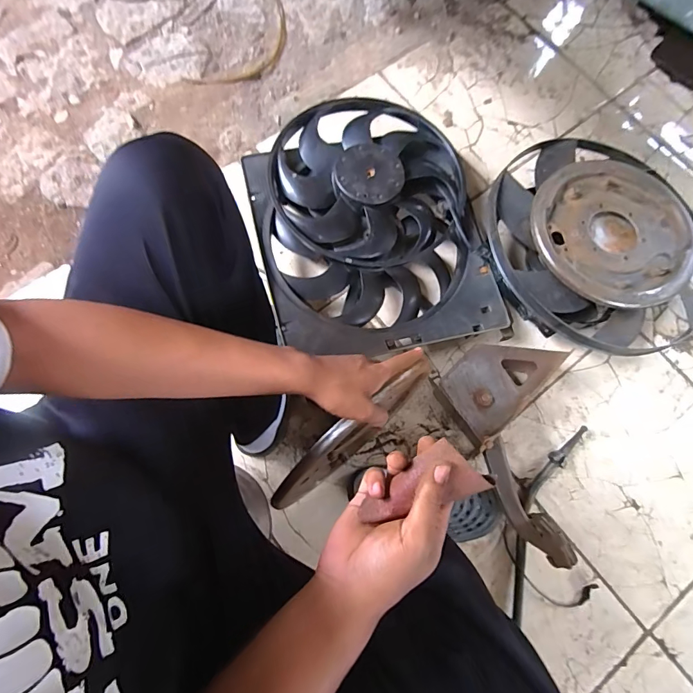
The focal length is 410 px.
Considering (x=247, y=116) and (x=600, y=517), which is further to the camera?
(x=247, y=116)

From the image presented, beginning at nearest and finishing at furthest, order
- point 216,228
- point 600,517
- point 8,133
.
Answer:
point 216,228 < point 600,517 < point 8,133

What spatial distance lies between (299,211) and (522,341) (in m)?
0.50

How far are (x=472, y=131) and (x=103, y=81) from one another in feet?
2.75

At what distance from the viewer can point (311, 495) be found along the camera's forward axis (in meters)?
0.72

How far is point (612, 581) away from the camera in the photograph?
2.242 ft

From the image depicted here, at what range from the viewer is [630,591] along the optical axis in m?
0.68

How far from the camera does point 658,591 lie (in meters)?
0.68

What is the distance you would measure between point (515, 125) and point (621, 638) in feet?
3.36

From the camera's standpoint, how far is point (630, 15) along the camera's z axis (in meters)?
1.00

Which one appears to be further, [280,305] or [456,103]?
[456,103]

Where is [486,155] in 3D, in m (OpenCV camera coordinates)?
(0.310, -0.422, 0.916)

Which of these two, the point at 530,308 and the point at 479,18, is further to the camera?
the point at 479,18

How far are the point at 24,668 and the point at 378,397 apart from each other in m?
0.35

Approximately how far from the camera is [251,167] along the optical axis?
81.3cm

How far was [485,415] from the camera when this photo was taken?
0.70 metres

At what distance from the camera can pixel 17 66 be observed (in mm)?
931

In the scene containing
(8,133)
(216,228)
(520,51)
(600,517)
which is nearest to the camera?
(216,228)

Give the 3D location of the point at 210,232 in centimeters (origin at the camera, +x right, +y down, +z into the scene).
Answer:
(-14.3, -12.0, 43.9)

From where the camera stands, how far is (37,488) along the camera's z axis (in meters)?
0.28

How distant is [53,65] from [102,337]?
3.210 ft

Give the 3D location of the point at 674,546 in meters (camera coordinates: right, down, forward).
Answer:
(0.571, 0.349, 0.697)

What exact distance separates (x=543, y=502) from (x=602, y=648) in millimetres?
238
